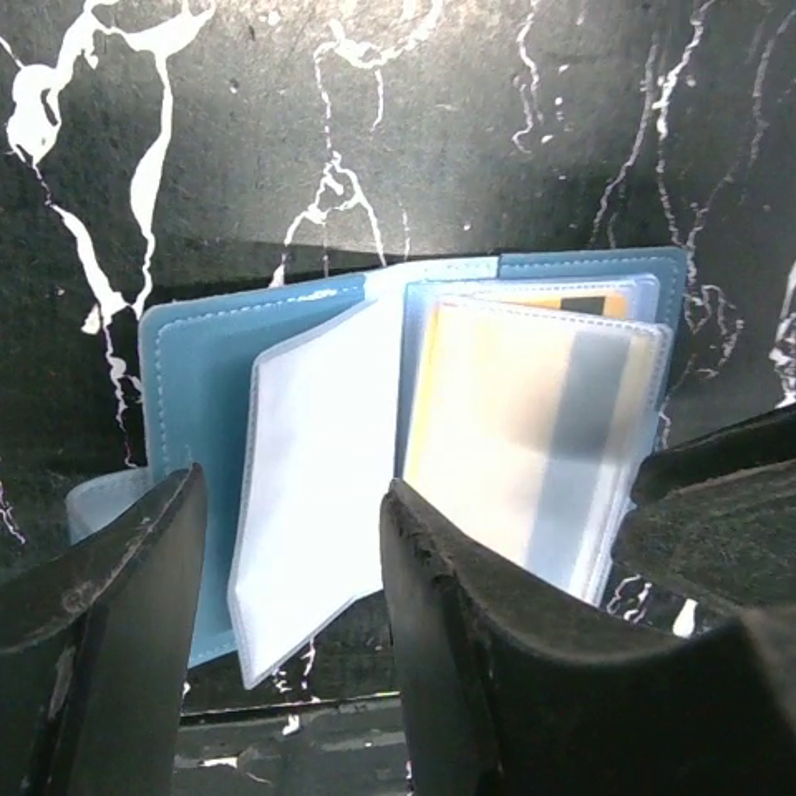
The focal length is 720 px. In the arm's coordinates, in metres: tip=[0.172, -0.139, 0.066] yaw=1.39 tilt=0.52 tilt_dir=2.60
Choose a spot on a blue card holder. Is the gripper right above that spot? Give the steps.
Blue card holder: at (206, 335)
Going straight down, the gripper lands at: (270, 446)
Offset right in the image ≈ -0.013 m
Offset up in the image ≈ 0.026 m
Image right, in the arm's axes = (cos(yaw), sin(yaw)) = (cos(1.39), sin(1.39)) = (0.180, 0.984)
Image up, in the arm's axes = (-sin(yaw), cos(yaw)) = (-0.984, 0.180)
Move = offset right × image right + offset up × image up = -0.013 × (0.180, 0.984) + 0.026 × (-0.984, 0.180) = (-0.028, -0.008) m
New position = tip + move = (0.172, -0.139) + (-0.028, -0.008) = (0.144, -0.147) m
Length of the move = √((-0.028)² + (-0.008)²) = 0.029 m
Lined up (within 0.02 m)? 0.029 ≥ 0.02, so no
